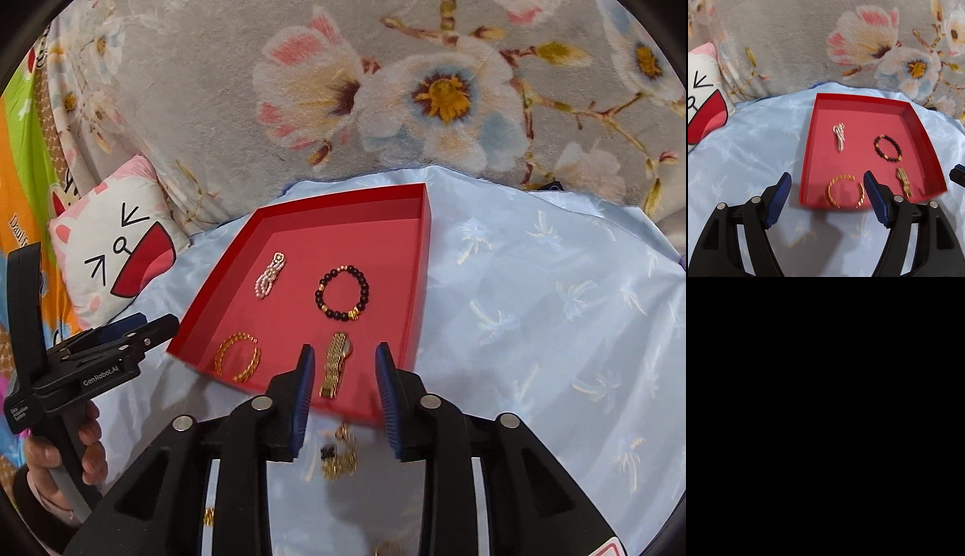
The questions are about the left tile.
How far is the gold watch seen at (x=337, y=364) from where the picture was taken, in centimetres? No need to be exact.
21 cm
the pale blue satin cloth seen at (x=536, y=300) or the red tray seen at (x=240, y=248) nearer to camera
The pale blue satin cloth
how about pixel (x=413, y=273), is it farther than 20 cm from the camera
Yes
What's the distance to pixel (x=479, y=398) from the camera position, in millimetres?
164 mm
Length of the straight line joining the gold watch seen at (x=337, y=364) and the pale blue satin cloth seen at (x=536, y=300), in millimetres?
187 mm
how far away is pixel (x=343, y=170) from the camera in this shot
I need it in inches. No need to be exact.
15 in
